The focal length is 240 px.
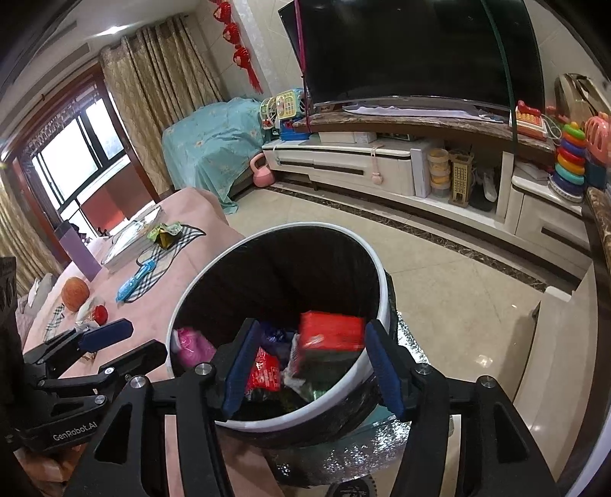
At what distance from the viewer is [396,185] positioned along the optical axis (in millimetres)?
930

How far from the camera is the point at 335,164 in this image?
1119mm

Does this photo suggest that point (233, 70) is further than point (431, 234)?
Yes

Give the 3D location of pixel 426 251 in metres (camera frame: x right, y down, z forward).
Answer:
(0.441, -0.043, 0.822)

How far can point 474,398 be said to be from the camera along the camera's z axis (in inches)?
2.26

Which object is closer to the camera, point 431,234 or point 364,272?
point 364,272

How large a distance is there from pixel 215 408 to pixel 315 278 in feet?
0.71

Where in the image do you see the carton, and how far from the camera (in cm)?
(330,331), 16.8 cm

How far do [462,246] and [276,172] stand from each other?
4.535ft

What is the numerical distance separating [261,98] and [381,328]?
207.6cm

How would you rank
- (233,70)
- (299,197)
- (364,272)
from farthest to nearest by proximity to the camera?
(233,70) > (299,197) > (364,272)

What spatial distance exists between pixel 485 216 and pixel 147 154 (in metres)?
2.72

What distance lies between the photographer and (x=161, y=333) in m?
0.22

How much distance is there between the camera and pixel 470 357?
0.50 metres

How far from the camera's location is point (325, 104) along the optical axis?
3.650 ft

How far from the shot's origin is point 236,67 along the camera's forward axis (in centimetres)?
155.7

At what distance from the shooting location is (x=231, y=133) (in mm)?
1470

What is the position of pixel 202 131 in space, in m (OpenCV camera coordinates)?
(-0.872, -1.062, 1.547)
